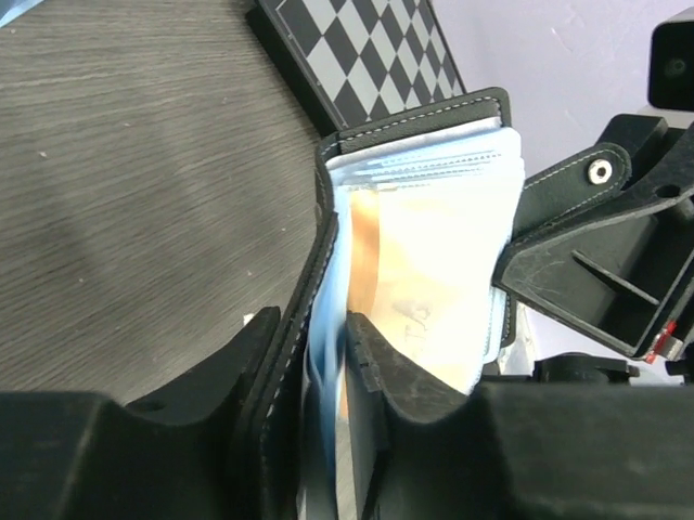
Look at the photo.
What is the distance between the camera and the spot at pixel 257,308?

Measured from the camera, the spot at pixel 257,308 is 27.1 cm away.

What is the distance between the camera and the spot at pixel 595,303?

Measured from the camera, the spot at pixel 595,303 is 19.6 cm away.

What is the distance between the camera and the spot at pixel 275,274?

Measured from the camera, the spot at pixel 275,274 is 29.0 cm away.

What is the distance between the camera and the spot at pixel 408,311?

Measured from the camera, the spot at pixel 408,311 is 16.0 cm away.

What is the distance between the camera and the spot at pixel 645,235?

Measured from the camera, the spot at pixel 645,235 is 19.8 cm away.

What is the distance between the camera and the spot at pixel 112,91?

Measured from the camera, the spot at pixel 112,91 is 21.1 cm away.

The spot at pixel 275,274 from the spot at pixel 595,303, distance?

The spot at pixel 595,303 lies at a distance from the spot at pixel 275,274 of about 17.3 cm.

